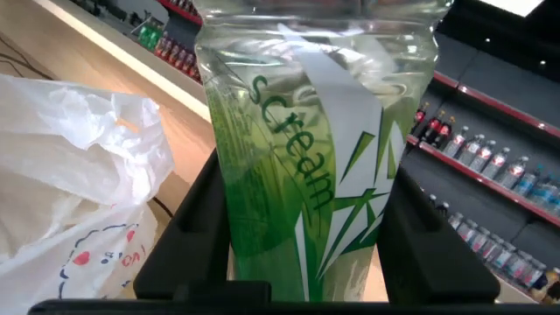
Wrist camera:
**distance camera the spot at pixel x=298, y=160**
about 2.8 inches

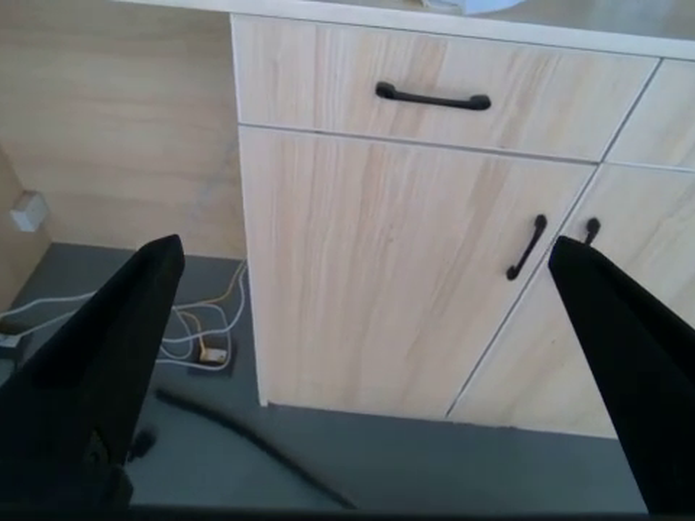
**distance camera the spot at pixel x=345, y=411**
about 45.7 inches

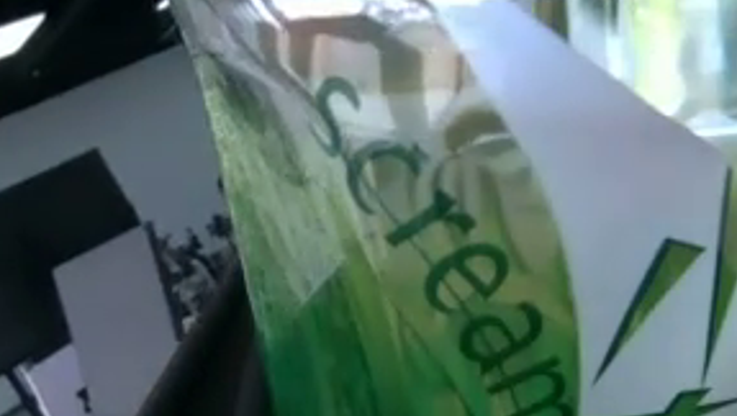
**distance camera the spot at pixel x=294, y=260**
about 3.1 inches

